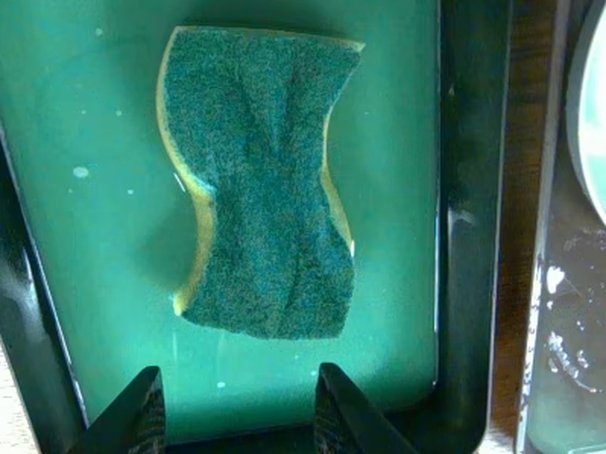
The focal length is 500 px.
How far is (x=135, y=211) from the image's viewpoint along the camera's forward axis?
0.20 meters

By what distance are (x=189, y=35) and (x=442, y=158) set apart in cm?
11.4

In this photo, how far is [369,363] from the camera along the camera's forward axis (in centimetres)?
24.5

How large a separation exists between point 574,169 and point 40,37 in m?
0.23

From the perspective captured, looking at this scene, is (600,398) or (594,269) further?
(600,398)

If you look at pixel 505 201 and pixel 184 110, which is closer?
pixel 184 110

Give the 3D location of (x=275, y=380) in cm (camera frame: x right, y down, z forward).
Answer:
(-1.4, 7.5, 24.1)

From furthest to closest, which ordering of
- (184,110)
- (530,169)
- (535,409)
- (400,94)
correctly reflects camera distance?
1. (535,409)
2. (530,169)
3. (400,94)
4. (184,110)

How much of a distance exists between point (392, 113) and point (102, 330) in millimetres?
158

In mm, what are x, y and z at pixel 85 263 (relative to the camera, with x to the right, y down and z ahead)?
(-94, 16, 204)

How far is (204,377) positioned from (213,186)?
4.12 inches

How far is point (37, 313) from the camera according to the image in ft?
0.65

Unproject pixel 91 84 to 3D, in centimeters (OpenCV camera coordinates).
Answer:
(-8.1, -5.5, 18.0)

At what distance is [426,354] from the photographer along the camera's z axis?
0.25 meters

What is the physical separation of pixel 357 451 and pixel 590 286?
9.00 inches

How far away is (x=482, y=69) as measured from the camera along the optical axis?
0.18 m

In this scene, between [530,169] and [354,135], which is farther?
[530,169]

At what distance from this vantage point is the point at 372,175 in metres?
0.21

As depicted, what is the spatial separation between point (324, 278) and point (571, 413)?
18.0 centimetres

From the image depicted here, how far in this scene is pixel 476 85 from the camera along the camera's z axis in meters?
0.18

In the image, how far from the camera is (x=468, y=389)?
23.0 centimetres

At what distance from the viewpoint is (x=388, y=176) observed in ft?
0.70

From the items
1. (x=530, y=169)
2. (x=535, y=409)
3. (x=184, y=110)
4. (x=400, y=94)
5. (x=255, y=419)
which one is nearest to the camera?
(x=184, y=110)
